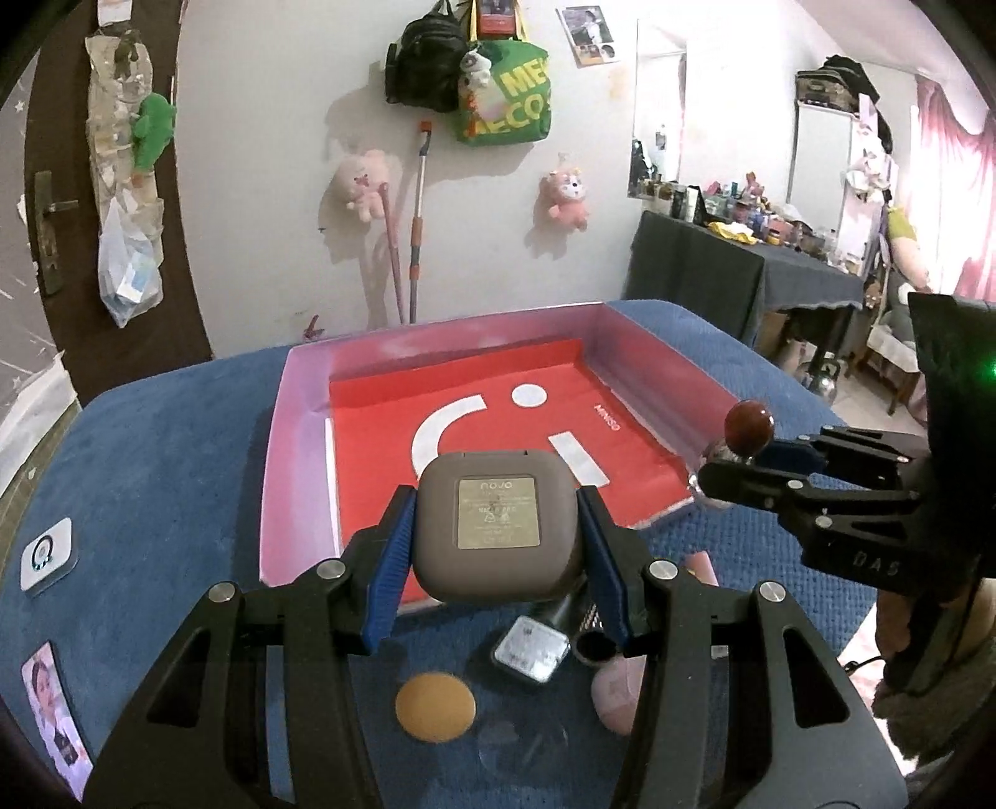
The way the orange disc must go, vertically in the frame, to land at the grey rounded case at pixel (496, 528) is up.
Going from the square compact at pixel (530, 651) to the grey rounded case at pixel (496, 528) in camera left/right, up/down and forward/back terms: 0.017 m left, 0.088 m up and 0.057 m back.
